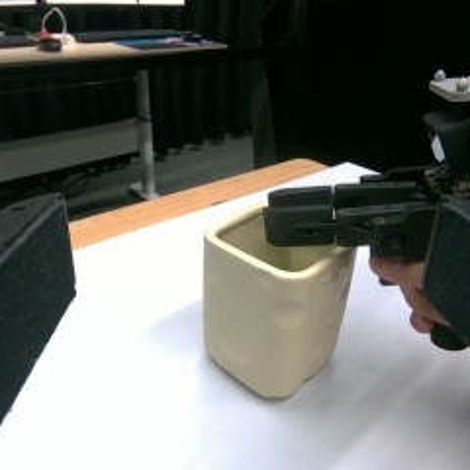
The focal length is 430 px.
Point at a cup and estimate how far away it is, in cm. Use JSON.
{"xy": [275, 314], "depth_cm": 25.0}
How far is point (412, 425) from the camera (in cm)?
27.6
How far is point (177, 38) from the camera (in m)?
1.57
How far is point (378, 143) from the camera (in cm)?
130.0
